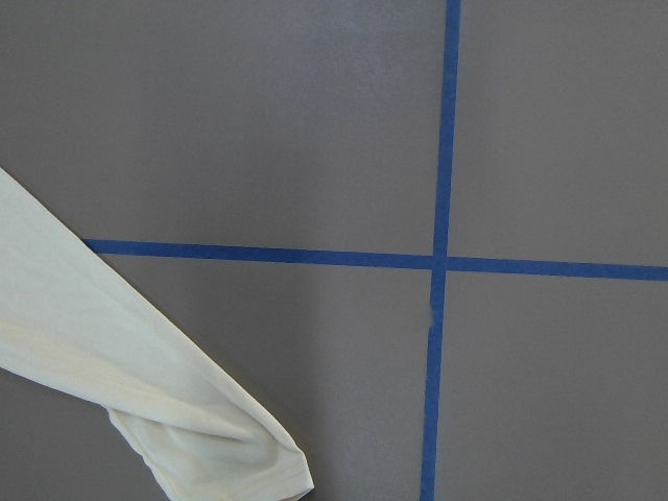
Depth reading at pixel (445,439) in inches?
13.4
Depth reading at pixel (494,142) in inches?
13.3
Depth reading at pixel (609,143) in inches?
13.2
